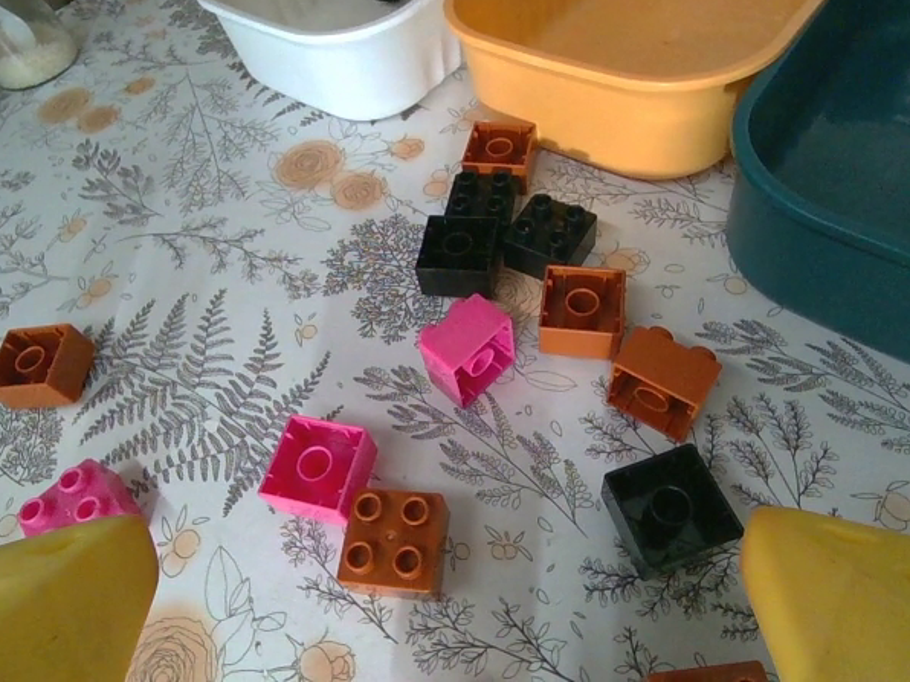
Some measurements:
Working right-to-left across the frame, which of the black brick at (671, 510) and the orange-brown brick at (393, 537) gets handled last, the orange-brown brick at (393, 537) or the black brick at (671, 510)? Answer in JSON.

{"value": "the orange-brown brick"}

Where should a robot be, right or left of the black brick at (671, 510), to push it away from the side edge of the picture it's nearest? Answer in JSON.

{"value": "right"}

